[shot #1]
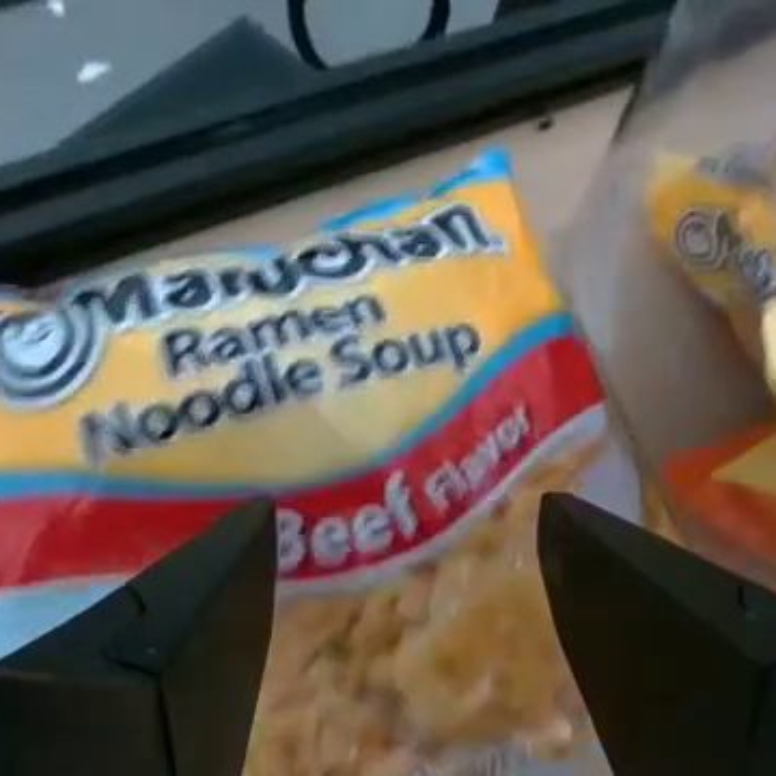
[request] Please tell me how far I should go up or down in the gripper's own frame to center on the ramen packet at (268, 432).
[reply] 9 millimetres up
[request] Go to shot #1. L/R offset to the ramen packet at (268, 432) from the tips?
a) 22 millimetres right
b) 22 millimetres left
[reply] b) 22 millimetres left
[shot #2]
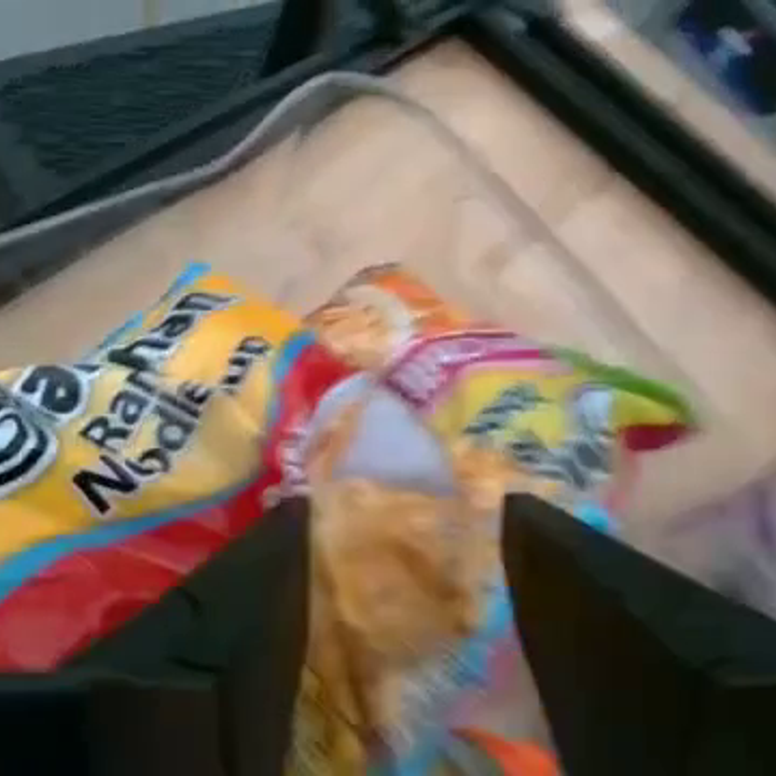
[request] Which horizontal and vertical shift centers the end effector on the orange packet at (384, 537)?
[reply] 1 millimetre left / 16 millimetres down
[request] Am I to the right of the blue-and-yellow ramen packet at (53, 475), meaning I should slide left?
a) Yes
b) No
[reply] a) Yes
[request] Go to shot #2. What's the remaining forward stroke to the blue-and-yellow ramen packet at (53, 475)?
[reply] 9 millimetres
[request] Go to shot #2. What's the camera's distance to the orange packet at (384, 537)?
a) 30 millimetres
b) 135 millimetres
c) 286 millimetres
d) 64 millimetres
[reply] b) 135 millimetres
